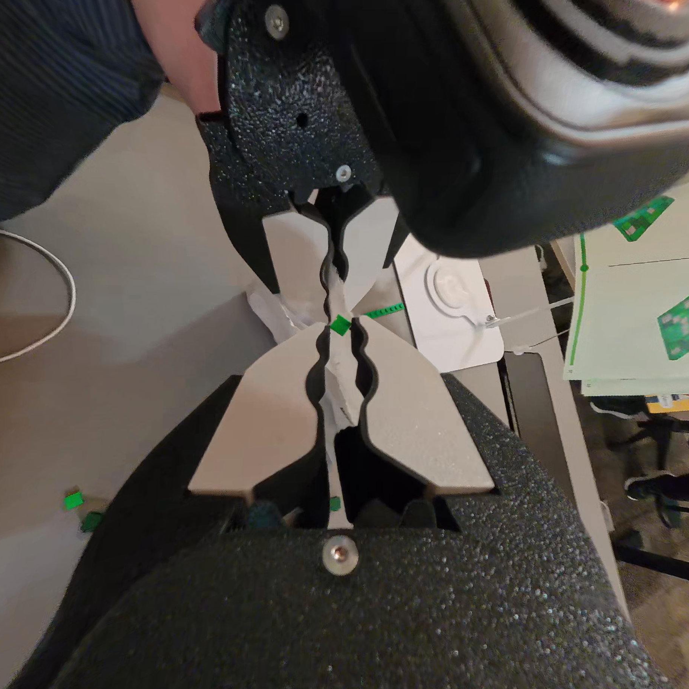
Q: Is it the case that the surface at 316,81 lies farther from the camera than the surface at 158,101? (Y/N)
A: N.
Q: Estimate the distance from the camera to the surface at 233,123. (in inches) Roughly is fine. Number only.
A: 3
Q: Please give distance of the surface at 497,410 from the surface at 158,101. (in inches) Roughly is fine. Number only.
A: 21
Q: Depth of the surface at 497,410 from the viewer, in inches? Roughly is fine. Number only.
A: 16
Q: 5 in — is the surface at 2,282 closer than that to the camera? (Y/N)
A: N.
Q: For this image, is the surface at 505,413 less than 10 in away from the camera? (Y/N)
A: N.
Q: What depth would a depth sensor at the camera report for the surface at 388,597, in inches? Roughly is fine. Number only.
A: 2
